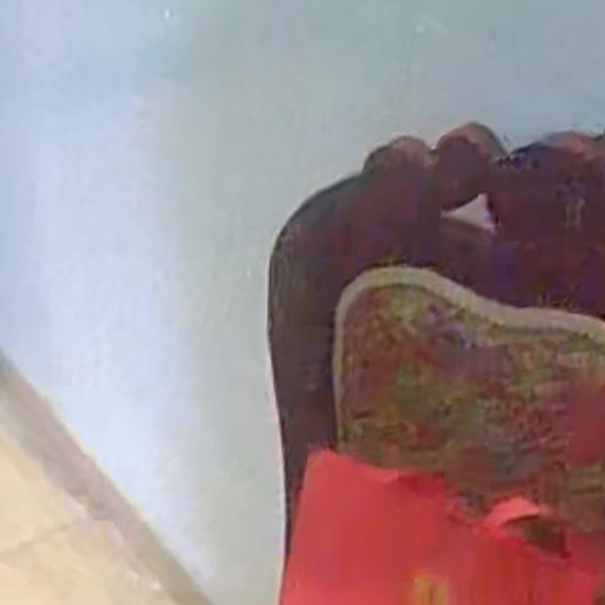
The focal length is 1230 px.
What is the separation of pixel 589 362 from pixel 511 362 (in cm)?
5.7

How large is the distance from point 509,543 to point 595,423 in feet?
0.357

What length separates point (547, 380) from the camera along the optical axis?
825mm

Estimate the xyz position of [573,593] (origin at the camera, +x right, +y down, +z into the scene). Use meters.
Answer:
(0.187, 0.200, 0.834)

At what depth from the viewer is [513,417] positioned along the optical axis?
844mm

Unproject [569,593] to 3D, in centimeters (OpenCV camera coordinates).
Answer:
(18.5, 20.1, 83.6)

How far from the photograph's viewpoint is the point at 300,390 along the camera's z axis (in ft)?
3.110

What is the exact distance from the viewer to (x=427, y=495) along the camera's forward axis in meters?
0.881

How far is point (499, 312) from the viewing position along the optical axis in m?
0.844

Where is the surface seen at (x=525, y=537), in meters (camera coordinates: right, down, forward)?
(0.155, 0.164, 0.847)

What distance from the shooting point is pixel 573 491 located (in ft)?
2.711

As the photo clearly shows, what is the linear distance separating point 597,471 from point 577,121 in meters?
0.228

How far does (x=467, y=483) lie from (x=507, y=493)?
3.0 centimetres

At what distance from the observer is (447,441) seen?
87.3cm

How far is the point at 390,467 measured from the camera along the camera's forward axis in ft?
2.934

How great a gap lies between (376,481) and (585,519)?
0.515 ft

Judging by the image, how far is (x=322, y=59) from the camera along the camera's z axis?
642 mm
